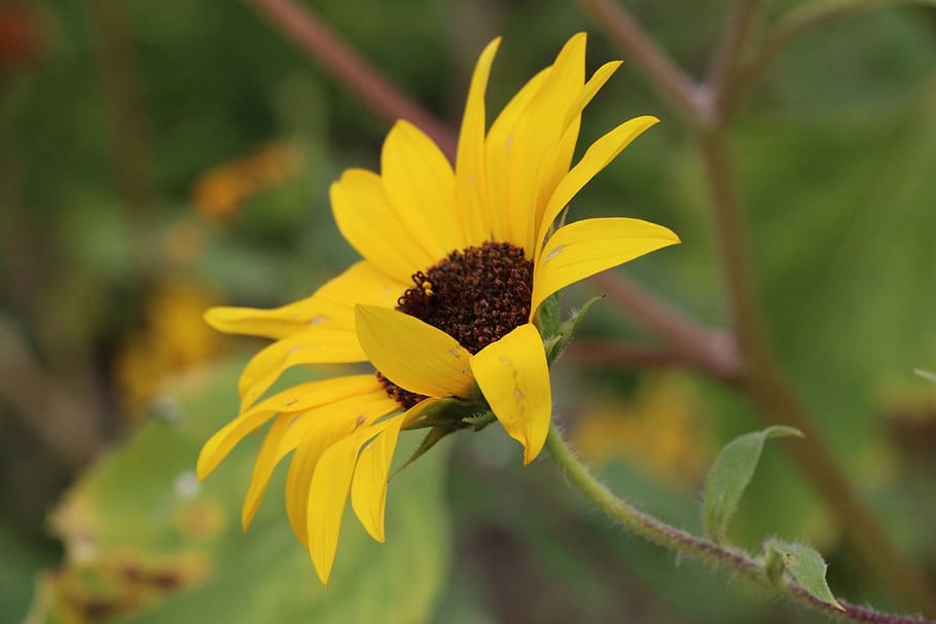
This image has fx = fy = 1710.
From the lens, the sunflower seen at 432,300 is about 0.248 m away.
Taking depth into account, the sunflower seen at 432,300 and the flower disc florets seen at 470,299 are 0.009 m apart.
The range from the camera to the flower disc florets seen at 470,299 is 0.241 m.
The camera is separated from the yellow petal seen at 542,138 by 0.230 m.
The estimated depth of the green leaf seen at 733,477 from the camera is 0.217 m.
The estimated depth of the point at 471,330 from the camera is 0.239 m.
